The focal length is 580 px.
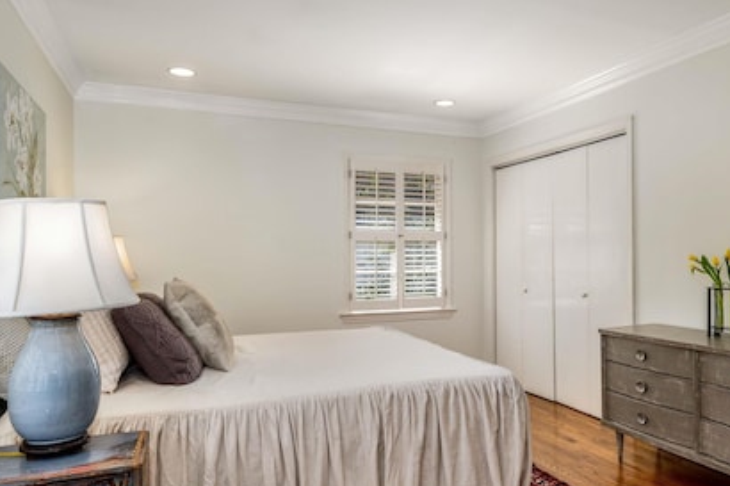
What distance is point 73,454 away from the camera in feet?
5.67

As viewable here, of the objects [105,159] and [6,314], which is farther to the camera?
[105,159]

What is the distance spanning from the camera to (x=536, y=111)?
14.8ft

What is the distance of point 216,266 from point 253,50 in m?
1.73

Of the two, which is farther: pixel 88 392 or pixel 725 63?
pixel 725 63

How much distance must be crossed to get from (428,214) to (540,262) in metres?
1.12

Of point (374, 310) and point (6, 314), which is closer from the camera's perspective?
point (6, 314)

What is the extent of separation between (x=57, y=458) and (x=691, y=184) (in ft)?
10.5

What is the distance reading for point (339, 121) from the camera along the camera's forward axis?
16.3 feet

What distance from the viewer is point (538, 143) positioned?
14.8ft

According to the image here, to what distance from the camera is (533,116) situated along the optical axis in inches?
181

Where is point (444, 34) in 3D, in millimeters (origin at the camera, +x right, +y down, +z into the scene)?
(452, -1157, 3243)

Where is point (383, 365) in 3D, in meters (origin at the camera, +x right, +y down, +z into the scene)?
(0.10, 0.59, 2.77)

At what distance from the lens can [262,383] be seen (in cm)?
252

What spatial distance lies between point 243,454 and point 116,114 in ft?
10.3

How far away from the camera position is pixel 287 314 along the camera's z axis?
479cm

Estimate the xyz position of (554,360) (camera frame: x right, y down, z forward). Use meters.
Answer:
(1.51, 0.94, 4.44)

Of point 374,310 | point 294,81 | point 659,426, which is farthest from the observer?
point 374,310

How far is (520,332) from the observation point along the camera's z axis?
4874mm

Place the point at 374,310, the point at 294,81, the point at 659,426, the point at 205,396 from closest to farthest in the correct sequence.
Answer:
1. the point at 205,396
2. the point at 659,426
3. the point at 294,81
4. the point at 374,310

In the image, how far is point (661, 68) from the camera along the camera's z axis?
131 inches

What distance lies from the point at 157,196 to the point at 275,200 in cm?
84

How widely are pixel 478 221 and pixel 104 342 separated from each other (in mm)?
3558
